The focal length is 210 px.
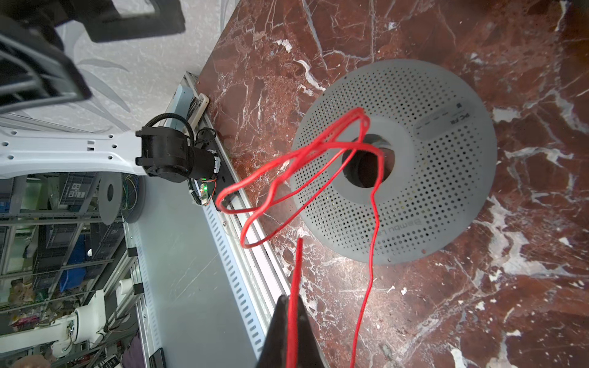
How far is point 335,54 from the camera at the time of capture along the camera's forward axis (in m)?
0.330

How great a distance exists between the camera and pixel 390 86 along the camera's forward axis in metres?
0.213

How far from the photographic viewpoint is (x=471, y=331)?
211 millimetres

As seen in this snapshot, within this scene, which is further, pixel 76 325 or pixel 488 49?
pixel 76 325

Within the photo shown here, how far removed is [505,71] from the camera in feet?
0.700

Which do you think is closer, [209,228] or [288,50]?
[288,50]

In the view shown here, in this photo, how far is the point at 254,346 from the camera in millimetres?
368

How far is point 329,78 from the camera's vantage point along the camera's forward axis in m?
0.333

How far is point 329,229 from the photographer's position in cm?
24.1

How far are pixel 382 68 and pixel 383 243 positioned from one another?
0.171 meters

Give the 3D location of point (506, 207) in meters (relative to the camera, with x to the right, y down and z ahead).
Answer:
(0.217, 0.020, 0.204)

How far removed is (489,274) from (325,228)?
16.6cm

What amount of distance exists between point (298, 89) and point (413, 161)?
0.792 feet

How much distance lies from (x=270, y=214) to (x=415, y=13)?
0.344 metres

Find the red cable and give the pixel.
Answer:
(375, 224)

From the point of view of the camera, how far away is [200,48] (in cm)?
58.9

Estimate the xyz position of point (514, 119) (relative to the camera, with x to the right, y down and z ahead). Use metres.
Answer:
(0.227, -0.062, 0.207)

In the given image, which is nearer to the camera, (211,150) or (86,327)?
(211,150)
